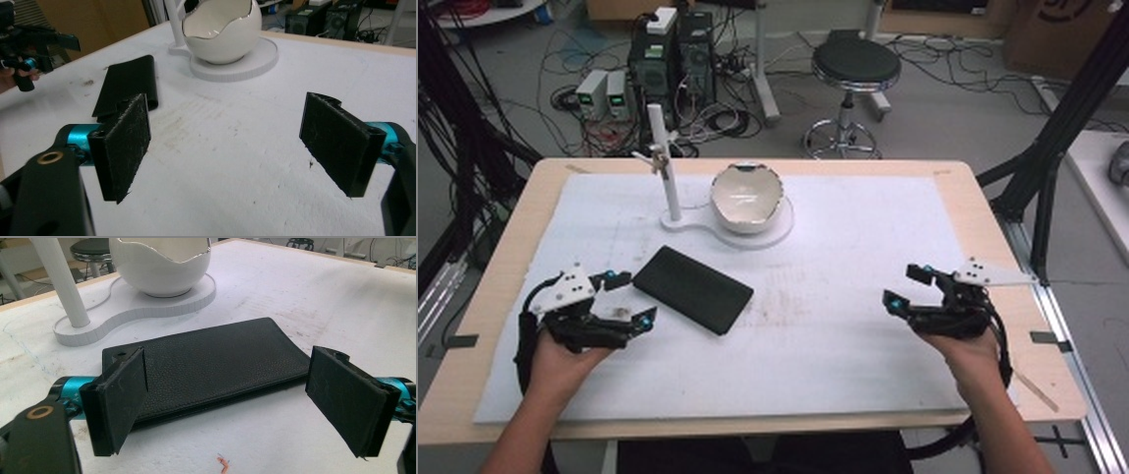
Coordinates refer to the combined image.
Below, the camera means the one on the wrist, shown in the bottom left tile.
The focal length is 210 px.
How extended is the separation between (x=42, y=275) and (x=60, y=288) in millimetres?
2385

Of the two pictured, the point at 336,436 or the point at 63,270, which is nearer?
the point at 336,436

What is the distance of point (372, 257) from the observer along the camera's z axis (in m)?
2.446

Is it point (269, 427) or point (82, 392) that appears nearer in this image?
point (82, 392)

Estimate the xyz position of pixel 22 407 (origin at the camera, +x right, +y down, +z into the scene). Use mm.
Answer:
(-155, 43, 176)

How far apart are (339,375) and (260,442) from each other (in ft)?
0.311

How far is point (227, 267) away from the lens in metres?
0.455

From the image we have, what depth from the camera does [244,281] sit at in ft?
1.298

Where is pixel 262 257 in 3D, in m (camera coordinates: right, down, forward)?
(0.132, -0.241, 0.517)

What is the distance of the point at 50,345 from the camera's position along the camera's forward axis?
0.792 feet

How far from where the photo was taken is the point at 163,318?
29.0cm

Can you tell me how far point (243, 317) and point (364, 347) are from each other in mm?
149

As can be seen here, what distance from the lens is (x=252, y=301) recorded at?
1.098 feet

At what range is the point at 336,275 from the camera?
0.434 metres

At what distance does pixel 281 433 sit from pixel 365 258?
317.4 cm

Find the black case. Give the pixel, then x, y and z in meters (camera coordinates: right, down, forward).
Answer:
[211, 364], at (0.003, 0.008, 0.196)

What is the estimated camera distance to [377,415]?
63 millimetres

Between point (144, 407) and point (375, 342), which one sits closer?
point (144, 407)
